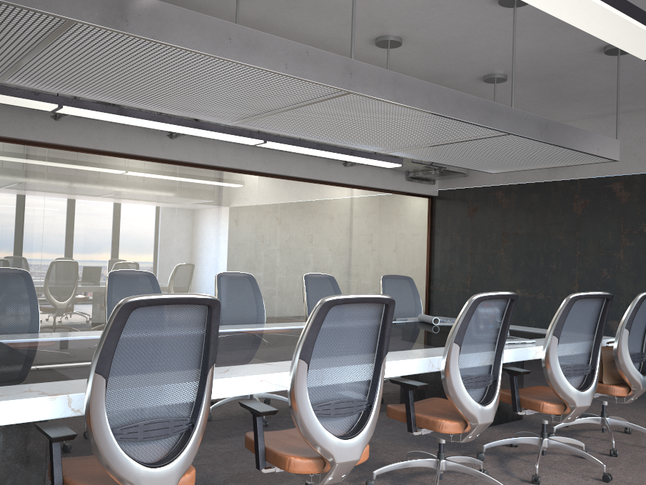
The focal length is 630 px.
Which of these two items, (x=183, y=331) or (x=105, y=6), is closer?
(x=183, y=331)

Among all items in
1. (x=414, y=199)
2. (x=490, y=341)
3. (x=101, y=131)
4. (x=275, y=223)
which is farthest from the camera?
(x=414, y=199)

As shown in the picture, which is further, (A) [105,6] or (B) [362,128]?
(B) [362,128]

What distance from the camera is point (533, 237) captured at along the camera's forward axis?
364 inches

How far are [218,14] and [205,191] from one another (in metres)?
3.02

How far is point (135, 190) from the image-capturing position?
7.42 meters

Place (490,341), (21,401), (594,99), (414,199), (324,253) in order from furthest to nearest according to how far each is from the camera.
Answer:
(414,199) → (324,253) → (594,99) → (490,341) → (21,401)

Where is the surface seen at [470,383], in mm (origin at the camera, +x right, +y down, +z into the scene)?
(791, 756, 3432)

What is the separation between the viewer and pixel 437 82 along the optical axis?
7.17 m

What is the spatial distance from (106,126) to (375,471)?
5113mm

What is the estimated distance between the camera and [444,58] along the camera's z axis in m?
6.32

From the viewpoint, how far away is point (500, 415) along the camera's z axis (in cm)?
523

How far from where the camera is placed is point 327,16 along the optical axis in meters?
5.31

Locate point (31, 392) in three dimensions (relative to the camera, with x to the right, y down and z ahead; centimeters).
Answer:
(-112, 57, 241)

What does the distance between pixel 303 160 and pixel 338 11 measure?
3743mm

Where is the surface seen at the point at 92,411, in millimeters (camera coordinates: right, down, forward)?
(-785, 573, 2149)

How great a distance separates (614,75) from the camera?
671 centimetres

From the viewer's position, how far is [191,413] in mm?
2418

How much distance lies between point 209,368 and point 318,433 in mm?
568

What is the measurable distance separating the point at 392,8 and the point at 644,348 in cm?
329

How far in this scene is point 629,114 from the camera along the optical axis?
8.26 meters

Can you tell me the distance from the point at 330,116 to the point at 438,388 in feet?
7.57

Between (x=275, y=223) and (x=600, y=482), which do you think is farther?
(x=275, y=223)
